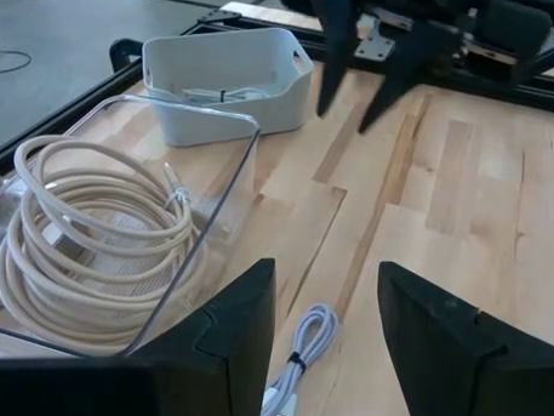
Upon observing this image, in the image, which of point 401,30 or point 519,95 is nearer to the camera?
point 401,30

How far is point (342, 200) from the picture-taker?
442 millimetres

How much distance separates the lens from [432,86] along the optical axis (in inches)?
24.69

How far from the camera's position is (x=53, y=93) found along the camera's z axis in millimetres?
2386

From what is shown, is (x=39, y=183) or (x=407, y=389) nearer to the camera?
(x=407, y=389)

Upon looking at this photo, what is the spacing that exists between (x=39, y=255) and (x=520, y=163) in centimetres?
53.5

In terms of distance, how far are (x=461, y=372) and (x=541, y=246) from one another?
0.41 m

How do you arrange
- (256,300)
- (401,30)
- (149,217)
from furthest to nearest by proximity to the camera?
(149,217)
(401,30)
(256,300)

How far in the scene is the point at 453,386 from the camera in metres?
0.07

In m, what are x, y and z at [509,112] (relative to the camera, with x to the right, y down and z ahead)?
(0.353, -0.145, 0.578)

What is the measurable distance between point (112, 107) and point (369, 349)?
19.14 inches

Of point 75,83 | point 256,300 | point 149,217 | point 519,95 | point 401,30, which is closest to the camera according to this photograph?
point 256,300

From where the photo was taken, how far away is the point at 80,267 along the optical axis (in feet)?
0.96

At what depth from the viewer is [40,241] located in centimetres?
29.5

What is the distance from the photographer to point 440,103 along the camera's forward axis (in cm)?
58.9

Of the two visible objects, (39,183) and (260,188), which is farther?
(260,188)

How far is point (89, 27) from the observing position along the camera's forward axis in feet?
10.10

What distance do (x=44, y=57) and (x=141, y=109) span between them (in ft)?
8.79

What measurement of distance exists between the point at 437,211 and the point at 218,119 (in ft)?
0.91

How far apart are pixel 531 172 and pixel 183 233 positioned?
42.6 cm

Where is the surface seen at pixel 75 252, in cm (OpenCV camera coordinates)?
(-19.2, 4.3, 38.2)

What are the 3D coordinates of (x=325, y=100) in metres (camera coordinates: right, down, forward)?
(0.037, -0.082, 0.299)

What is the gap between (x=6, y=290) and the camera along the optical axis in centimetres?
29.4
